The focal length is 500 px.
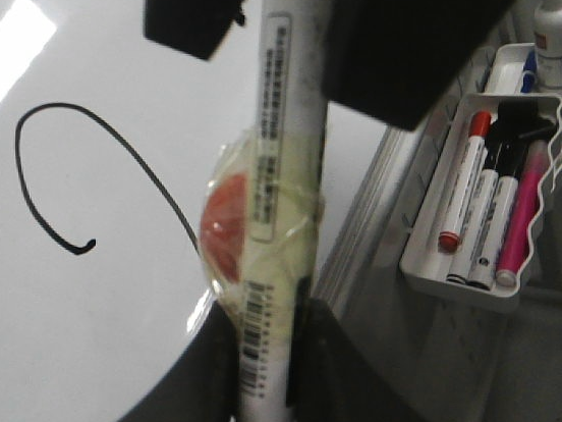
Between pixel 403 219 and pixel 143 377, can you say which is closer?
pixel 143 377

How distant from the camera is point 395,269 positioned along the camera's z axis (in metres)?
0.40

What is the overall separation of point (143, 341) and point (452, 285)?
0.25 m

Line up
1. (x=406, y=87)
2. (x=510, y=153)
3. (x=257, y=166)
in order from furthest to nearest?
1. (x=510, y=153)
2. (x=257, y=166)
3. (x=406, y=87)

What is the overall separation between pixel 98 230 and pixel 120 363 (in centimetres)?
5.5

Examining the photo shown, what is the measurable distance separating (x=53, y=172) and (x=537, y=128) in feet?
1.31

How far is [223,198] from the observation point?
0.11m

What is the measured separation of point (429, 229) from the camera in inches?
16.51

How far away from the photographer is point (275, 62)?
0.09 meters

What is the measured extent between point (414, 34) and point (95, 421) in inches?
7.14

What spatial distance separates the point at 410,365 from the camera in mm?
440

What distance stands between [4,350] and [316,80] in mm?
163

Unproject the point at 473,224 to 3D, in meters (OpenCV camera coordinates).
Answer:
(0.153, 0.011, 0.405)

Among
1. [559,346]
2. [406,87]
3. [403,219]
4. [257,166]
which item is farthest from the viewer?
[559,346]

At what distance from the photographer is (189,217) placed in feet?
0.74

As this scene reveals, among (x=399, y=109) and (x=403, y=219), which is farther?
(x=403, y=219)

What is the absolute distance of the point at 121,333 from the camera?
0.20m

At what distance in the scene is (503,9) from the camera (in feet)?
0.22

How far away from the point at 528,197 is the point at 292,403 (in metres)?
0.35

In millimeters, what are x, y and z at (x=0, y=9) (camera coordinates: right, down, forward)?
(-131, -94, 230)

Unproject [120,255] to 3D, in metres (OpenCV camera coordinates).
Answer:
(-0.067, 0.019, 0.211)

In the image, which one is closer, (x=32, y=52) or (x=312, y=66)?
(x=312, y=66)

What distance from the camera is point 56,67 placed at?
9.00 inches
